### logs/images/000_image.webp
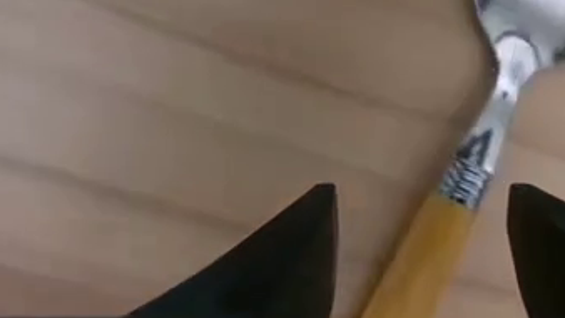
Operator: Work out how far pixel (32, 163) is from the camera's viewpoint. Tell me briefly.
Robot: The distance between the lens and pixel (32, 163) is 5.3 inches.
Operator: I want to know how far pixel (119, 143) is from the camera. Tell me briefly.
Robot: Pixel (119, 143) appears at a camera distance of 5.2 inches.
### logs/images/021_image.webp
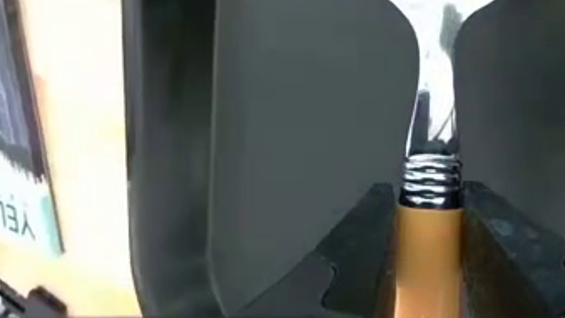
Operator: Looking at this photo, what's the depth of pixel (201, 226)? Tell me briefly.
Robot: In this image, the depth of pixel (201, 226) is roughly 8.6 inches.
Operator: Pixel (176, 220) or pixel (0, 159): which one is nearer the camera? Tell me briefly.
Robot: Comparing how far pixel (176, 220) and pixel (0, 159) are from the camera, the nearer is pixel (176, 220).
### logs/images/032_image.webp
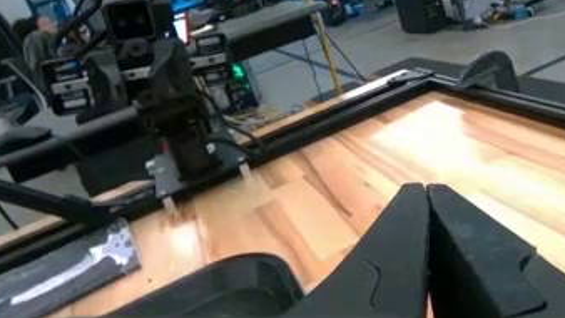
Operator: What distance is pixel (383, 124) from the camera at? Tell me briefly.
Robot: The camera sees pixel (383, 124) at a depth of 29.5 inches.
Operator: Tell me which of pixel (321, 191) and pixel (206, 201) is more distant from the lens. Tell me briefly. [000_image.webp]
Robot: Of pixel (321, 191) and pixel (206, 201), the camera is farther from pixel (206, 201).
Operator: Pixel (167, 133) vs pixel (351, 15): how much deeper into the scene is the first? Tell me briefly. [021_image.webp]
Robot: Relative to pixel (351, 15), pixel (167, 133) is further back by 1.9 inches.
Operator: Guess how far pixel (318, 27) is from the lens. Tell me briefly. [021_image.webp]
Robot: The range from the camera to pixel (318, 27) is 6.1 inches.
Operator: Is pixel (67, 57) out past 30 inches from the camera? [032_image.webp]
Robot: no
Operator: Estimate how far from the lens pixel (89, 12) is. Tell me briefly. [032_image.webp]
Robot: The estimated depth of pixel (89, 12) from the camera is 23.5 inches.
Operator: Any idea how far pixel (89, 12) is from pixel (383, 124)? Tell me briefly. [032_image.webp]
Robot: In the real scene, pixel (89, 12) and pixel (383, 124) are separated by 15.3 inches, point to point.
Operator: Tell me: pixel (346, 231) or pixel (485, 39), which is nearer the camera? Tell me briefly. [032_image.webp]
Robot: Depth-wise, of pixel (346, 231) and pixel (485, 39), the nearer is pixel (346, 231).
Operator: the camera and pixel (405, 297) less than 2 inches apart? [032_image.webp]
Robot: no
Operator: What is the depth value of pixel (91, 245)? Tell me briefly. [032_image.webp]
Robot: The distance from the camera to pixel (91, 245) is 28.0 inches.
